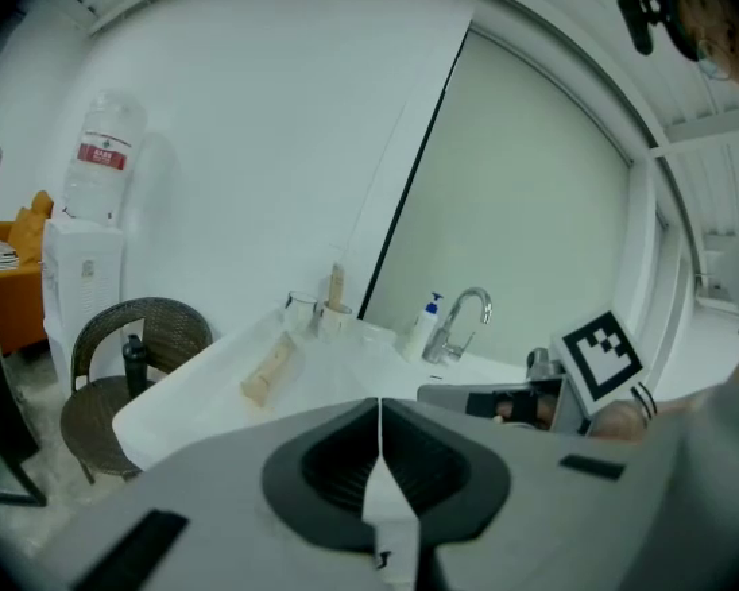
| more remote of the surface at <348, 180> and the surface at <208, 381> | the surface at <348, 180> |
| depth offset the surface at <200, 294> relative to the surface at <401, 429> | 48 cm |
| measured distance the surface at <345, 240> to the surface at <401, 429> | 53 cm |
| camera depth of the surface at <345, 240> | 56 cm |
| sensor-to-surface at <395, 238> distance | 73 cm |
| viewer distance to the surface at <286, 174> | 53 cm |
